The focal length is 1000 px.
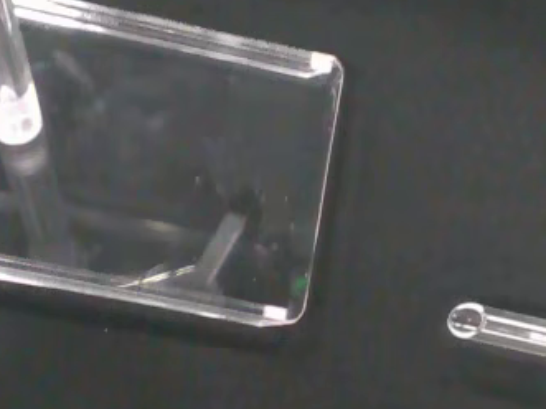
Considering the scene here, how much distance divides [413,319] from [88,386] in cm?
10.3

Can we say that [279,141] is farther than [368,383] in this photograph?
Yes

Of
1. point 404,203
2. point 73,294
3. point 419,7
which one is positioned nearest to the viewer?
point 73,294

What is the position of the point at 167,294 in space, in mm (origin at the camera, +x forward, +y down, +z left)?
(313, 28, 33)

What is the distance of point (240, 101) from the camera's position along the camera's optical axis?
13.40 inches

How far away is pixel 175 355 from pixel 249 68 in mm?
102

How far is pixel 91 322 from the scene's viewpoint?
1.012ft

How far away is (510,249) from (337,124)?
0.237 ft

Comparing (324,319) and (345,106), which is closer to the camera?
(324,319)

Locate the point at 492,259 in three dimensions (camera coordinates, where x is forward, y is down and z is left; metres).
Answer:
(0.331, 0.018, -0.073)

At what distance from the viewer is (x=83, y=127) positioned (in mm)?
330

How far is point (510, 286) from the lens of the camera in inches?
12.93

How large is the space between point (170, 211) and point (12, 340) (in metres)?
0.062

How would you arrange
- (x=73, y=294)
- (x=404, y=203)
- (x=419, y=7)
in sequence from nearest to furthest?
(x=73, y=294) → (x=404, y=203) → (x=419, y=7)

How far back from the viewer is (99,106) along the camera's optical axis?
1.094 feet

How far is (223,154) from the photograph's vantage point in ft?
1.090

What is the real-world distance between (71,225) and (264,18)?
10.0 centimetres

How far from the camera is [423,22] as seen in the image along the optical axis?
362mm

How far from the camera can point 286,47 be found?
1.151 feet

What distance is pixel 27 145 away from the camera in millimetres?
325

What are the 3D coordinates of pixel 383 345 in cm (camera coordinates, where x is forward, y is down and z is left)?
(31.6, 4.5, -3.5)

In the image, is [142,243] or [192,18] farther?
[192,18]

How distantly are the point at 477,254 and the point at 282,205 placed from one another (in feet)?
0.219
